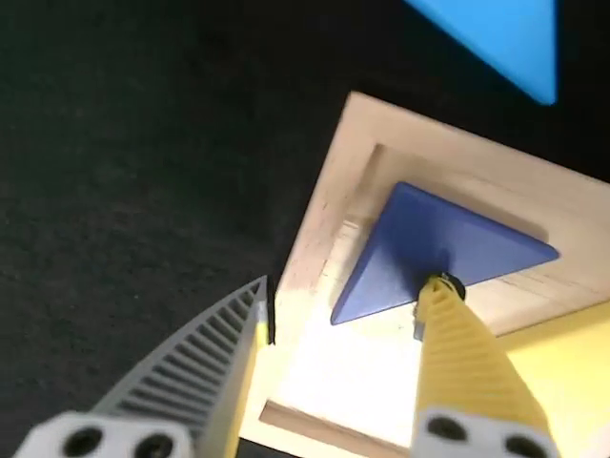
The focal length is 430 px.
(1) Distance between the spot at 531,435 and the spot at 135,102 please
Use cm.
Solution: Approximately 10.7 cm
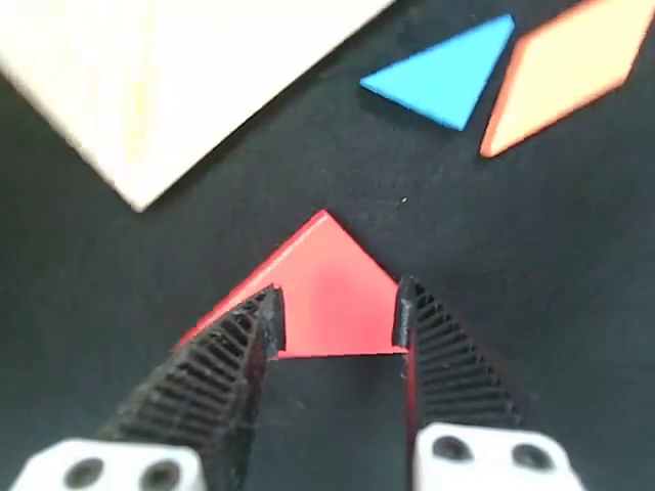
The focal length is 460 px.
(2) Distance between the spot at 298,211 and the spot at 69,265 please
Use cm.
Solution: Approximately 7.4 cm
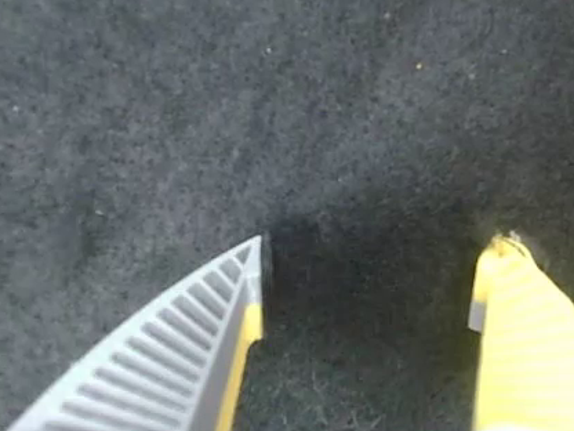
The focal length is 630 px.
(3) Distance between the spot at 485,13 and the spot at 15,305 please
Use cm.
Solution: Approximately 11.1 cm
